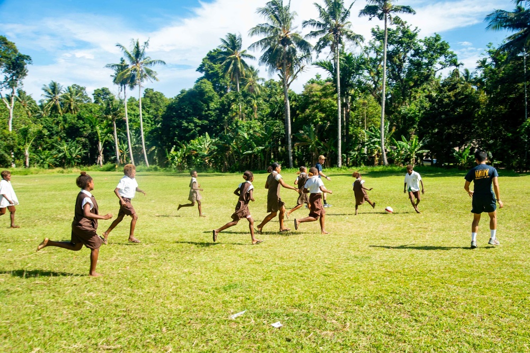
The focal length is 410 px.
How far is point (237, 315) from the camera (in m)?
5.023
